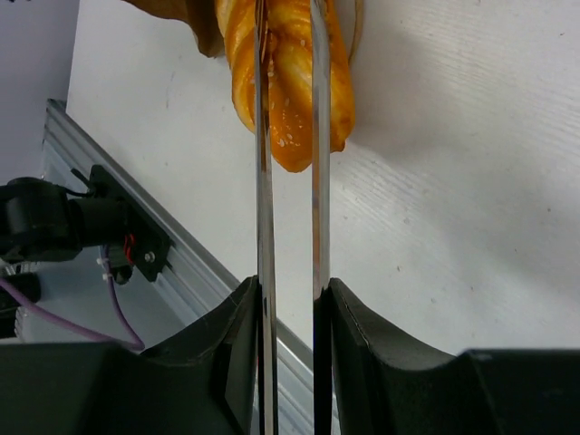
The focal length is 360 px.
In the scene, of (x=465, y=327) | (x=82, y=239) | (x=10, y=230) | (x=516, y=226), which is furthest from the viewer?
(x=82, y=239)

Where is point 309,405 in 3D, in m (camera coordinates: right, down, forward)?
(0.011, 0.169, 0.328)

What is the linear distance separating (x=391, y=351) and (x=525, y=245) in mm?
187

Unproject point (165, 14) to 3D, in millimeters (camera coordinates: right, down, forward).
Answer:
(-105, -166, 280)

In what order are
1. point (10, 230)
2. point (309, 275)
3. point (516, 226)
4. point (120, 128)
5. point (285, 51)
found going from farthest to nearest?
point (120, 128), point (10, 230), point (309, 275), point (516, 226), point (285, 51)

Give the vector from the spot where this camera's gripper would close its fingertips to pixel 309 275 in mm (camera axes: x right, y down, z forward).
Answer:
(12, 28, 167)

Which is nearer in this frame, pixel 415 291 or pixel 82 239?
pixel 415 291

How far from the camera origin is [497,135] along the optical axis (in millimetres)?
218

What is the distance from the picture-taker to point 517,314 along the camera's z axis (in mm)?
222

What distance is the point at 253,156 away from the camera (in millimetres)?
342

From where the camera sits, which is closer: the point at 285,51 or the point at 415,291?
the point at 285,51

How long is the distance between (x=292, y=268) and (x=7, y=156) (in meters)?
0.588

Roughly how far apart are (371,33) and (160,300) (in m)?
0.387

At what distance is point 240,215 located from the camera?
0.361 metres

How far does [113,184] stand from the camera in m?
0.490

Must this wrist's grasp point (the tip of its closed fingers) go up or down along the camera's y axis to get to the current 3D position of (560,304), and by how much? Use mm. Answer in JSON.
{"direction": "down", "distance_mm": 30}

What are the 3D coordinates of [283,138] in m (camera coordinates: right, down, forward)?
(-0.008, -0.047, 0.196)

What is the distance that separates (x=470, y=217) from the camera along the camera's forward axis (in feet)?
0.762

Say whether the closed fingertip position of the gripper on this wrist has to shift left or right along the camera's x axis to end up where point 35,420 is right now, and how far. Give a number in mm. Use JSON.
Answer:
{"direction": "left", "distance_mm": 20}

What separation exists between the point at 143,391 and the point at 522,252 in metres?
0.238

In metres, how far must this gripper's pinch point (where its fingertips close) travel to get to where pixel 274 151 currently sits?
0.080

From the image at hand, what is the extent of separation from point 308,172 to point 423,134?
0.100 metres

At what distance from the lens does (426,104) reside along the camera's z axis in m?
0.242

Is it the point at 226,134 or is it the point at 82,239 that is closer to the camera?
the point at 226,134

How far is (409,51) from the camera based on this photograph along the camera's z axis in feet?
0.802

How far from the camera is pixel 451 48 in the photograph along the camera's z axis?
0.749ft

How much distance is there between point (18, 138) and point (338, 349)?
726 millimetres
